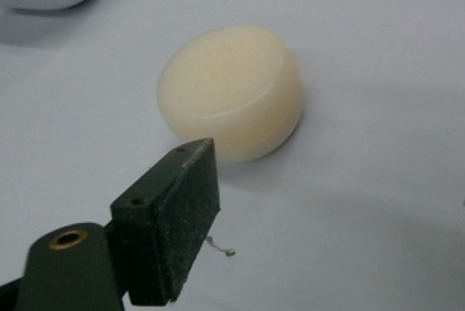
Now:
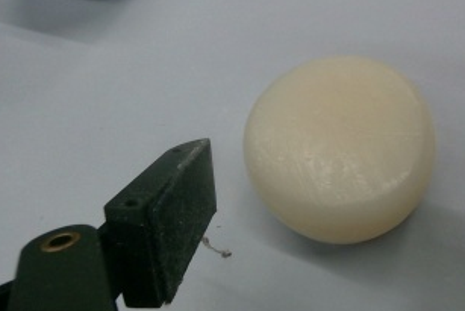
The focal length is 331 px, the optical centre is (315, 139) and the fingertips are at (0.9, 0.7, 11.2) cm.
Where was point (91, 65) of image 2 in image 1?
[54, 65]
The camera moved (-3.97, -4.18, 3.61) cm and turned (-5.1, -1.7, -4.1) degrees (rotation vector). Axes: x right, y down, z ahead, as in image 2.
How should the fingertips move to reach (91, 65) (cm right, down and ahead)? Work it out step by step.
Match in image 1: (54, 65)
Lens distortion: small
With the camera's turn undone = (54, 65) rotated by (5.1, 1.7, 4.1) degrees = (70, 17)
Parallax in y = 17 − 65 = -48 px
Pixels from centre = 17 − 139 = -122 px
Depth = (focal length × move down − pixels from centre × move ahead) / parallax = (331 × (-4.18) − (-122) × 3.61) / (-48) = (-1383.58 − (-440.42)) / (-48) = -943.16 / (-48) = 19.6 cm
Right of the camera ≈ -13.5 cm
Down from the camera ≈ -4.4 cm
From the fingertips = (right, down, depth) − fingertips = (-13.5, -4.4, 19.6) − (0.9, 0.7, 11.2) = (-14.4, -5.1, 8.4) cm
Is that point where the fingertips would close? no
